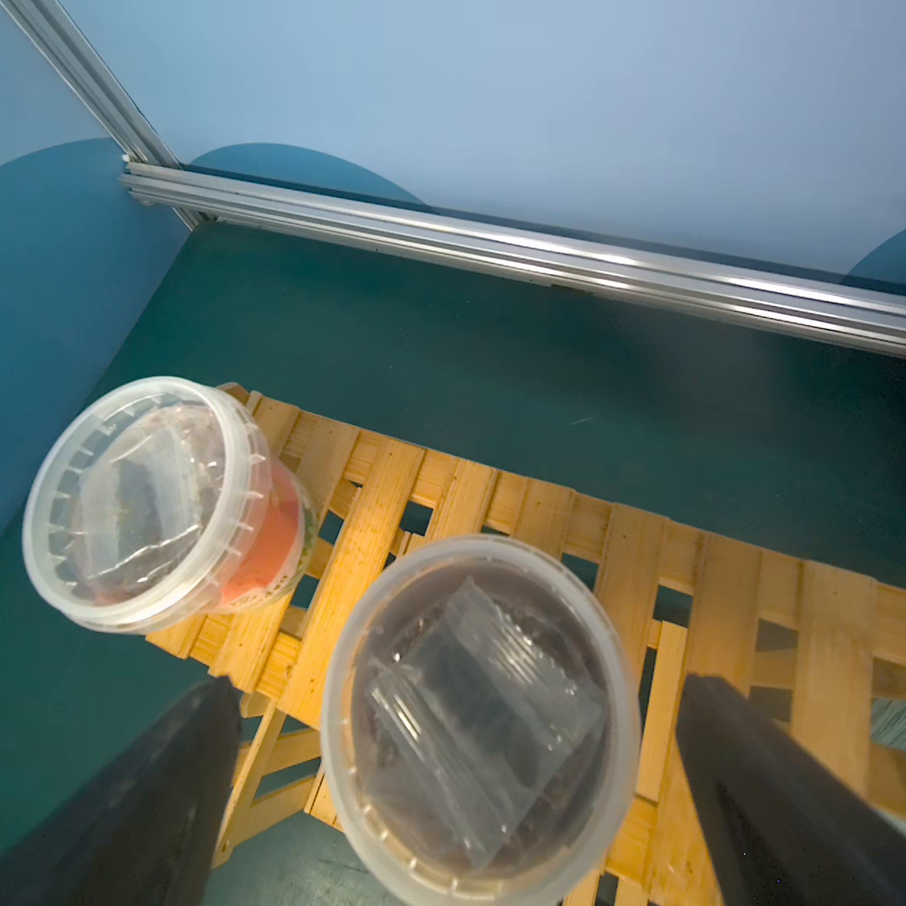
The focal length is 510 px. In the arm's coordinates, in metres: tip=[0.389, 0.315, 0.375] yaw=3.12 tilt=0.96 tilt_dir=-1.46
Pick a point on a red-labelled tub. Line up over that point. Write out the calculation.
Red-labelled tub: pixel (155, 501)
Spot straight below the gripper: (468, 713)
Error right in the image ≈ -0.090 m
Error up in the image ≈ 0.048 m
Image right, in the arm's axes = (cos(yaw), sin(yaw)) = (cos(3.12), sin(3.12)) = (-1.000, 0.022)
Image up, in the arm's axes = (-sin(yaw), cos(yaw)) = (-0.022, -1.000)
Move = error right × image right + error up × image up = -0.090 × (-1.000, 0.022) + 0.048 × (-0.022, -1.000) = (0.089, -0.050) m
Target = tip + move = (0.389, 0.315) + (0.089, -0.050) = (0.478, 0.265) m
Length of the move = √(0.089² + (-0.050)²) = 0.102 m
Lined up to begin with (within 0.02 m)? 0.102 ≥ 0.02, so no
